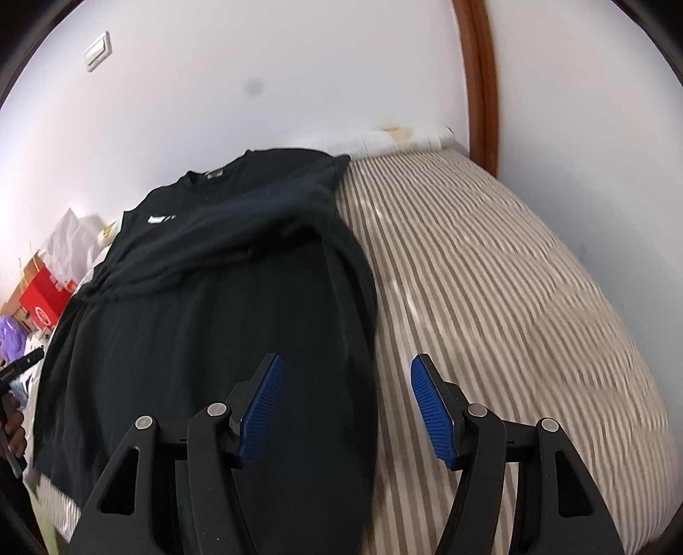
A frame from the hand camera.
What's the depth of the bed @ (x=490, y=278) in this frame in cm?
21.0 cm
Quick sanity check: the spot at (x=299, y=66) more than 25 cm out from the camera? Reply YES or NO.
YES
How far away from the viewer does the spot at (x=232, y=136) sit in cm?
44.5 cm
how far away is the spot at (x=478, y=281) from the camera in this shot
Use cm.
20.9 cm
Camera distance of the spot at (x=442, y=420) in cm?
7.4 cm
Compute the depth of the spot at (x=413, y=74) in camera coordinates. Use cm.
38.3 cm
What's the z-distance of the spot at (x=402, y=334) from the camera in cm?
19.0 cm
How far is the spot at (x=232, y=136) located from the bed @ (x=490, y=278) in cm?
53.3 cm
